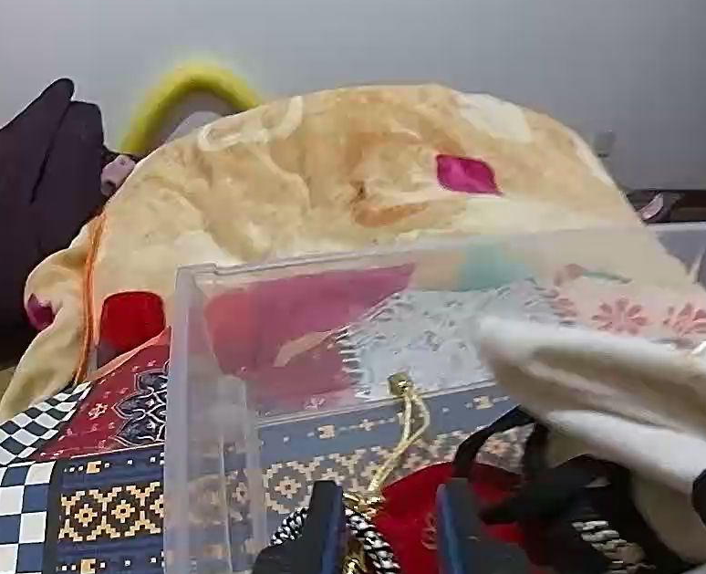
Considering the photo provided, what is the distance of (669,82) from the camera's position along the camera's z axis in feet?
5.41

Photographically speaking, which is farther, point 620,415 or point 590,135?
point 590,135

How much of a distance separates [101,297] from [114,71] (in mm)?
1007

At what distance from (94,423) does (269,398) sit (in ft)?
0.48

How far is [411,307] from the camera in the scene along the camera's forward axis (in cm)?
23.6

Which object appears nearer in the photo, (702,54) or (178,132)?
(178,132)

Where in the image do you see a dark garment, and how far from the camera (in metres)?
[20,206], 0.647 metres

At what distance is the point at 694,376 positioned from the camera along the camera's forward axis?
127 mm

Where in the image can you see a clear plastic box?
(212, 407)

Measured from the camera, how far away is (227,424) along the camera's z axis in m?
0.22

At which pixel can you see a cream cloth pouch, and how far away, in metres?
(649, 407), 0.142 metres

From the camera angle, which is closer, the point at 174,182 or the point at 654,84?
the point at 174,182

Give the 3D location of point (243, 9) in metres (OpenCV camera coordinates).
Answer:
(-0.288, -0.716, 1.300)

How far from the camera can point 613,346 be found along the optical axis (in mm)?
146

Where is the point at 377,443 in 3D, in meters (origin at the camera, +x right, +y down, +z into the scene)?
(0.010, 0.067, 0.234)

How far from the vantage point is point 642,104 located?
1.69 m

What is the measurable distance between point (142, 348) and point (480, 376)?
0.26m

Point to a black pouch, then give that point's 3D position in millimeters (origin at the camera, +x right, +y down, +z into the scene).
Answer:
(586, 526), at (75, 76, 157)

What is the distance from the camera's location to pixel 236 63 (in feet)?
4.51

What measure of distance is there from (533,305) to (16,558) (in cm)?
25.7

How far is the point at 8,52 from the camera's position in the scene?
1.18 metres
